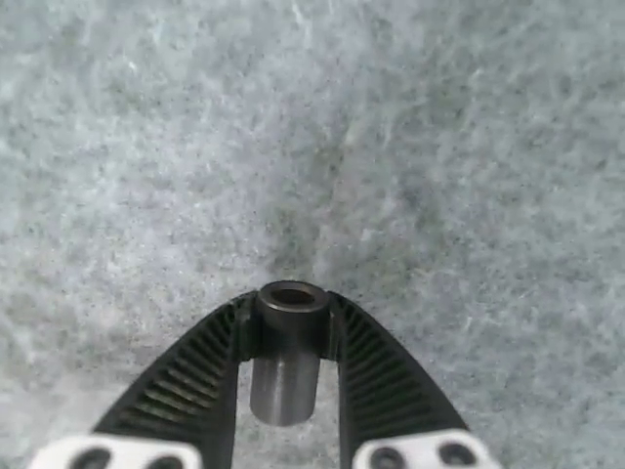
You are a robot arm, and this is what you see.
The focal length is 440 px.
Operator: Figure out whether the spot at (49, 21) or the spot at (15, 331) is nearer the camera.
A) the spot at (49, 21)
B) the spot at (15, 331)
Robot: A) the spot at (49, 21)
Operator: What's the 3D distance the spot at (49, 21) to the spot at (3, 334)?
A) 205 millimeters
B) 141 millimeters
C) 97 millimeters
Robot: C) 97 millimeters
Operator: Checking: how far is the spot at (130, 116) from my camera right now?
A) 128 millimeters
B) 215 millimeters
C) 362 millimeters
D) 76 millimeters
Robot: A) 128 millimeters
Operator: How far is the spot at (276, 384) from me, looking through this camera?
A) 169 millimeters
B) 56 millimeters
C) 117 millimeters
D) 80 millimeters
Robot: C) 117 millimeters
